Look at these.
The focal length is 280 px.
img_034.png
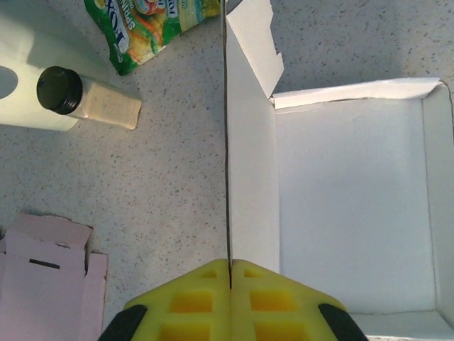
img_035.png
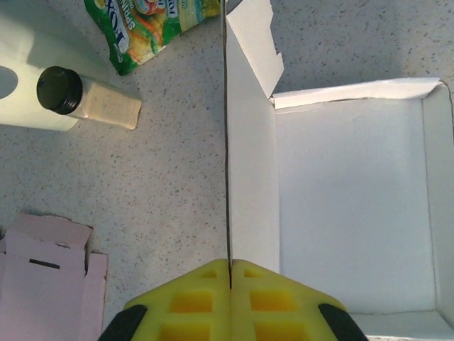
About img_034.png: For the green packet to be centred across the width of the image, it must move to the right.
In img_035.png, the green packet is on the left.
